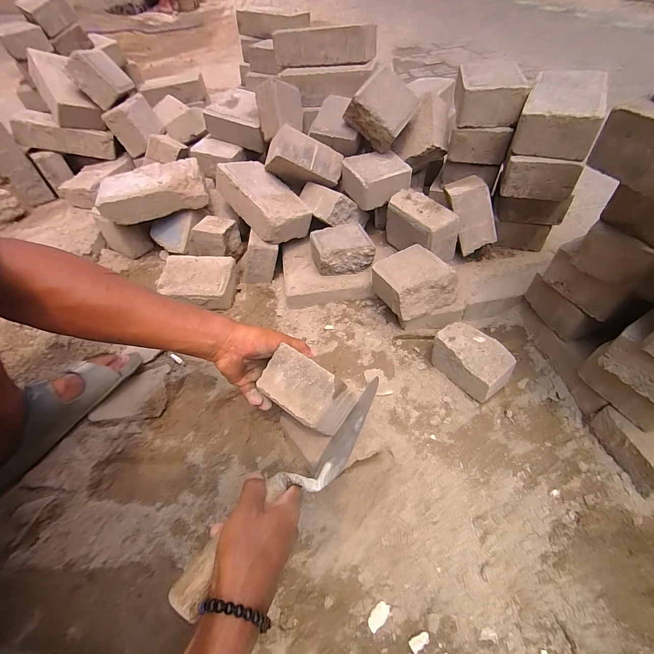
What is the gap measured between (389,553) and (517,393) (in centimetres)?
30.6

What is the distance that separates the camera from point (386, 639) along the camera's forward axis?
14.02 inches

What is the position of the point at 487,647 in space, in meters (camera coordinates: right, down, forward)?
(0.172, 0.342, 0.349)

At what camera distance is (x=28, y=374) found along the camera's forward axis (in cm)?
59.2

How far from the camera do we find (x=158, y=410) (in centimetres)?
52.4

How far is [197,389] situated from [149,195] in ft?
1.338

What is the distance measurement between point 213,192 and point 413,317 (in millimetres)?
559

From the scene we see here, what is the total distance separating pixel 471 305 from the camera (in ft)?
1.890

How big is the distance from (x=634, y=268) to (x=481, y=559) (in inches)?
15.00

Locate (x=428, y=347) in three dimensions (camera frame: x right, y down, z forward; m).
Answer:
(0.187, 0.037, 0.600)

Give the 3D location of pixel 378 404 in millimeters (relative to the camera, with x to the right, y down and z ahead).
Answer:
(83, 125, 530)

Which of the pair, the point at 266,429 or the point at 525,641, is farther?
the point at 266,429

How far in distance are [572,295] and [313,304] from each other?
424 mm

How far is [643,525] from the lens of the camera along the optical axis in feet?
1.291

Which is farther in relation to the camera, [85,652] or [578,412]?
[578,412]

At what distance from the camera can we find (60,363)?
60.5cm

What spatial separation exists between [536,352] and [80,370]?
2.468ft

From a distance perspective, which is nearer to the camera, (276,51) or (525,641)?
(525,641)

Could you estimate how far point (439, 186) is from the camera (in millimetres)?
700

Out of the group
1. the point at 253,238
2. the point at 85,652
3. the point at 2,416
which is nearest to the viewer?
the point at 85,652

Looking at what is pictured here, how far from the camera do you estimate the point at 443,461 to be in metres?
0.468

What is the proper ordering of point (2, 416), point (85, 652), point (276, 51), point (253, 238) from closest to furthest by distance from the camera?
point (85, 652), point (2, 416), point (253, 238), point (276, 51)

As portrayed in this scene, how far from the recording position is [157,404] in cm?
52.4
